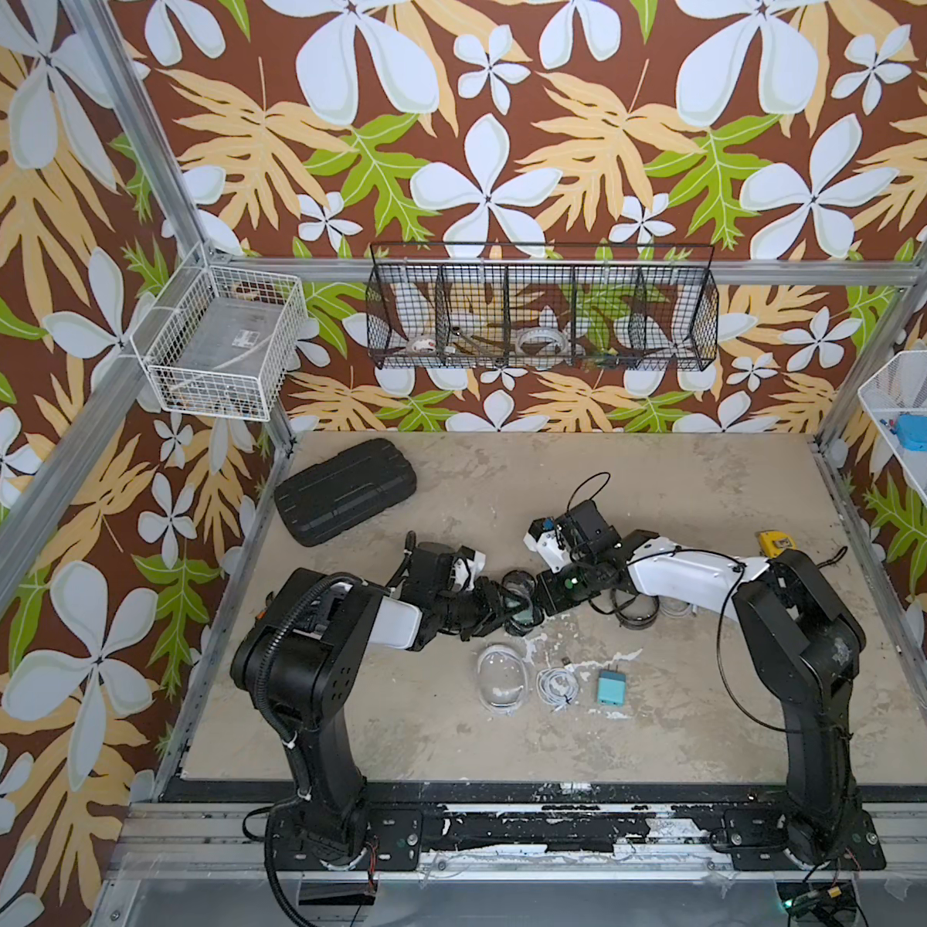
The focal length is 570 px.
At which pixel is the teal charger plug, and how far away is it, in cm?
(612, 687), 87.3 cm
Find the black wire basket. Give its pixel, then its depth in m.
(511, 307), 0.998 m
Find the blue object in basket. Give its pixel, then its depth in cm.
(915, 432), 87.2 cm
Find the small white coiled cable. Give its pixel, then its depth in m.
(559, 687), 0.891 m
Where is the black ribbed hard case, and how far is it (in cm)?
(375, 473), 109.8 cm
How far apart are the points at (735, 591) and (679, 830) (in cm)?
42.3
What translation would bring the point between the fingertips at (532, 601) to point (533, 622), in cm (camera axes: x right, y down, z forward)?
0.1, 3.3, -0.9
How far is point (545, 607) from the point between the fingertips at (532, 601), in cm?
9.8
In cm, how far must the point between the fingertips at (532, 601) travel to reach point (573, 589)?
13.0
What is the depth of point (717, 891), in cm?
72.1
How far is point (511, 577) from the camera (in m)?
0.96
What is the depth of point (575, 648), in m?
0.94
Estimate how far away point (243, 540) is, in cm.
111.6
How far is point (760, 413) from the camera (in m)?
1.23
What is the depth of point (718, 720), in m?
0.87
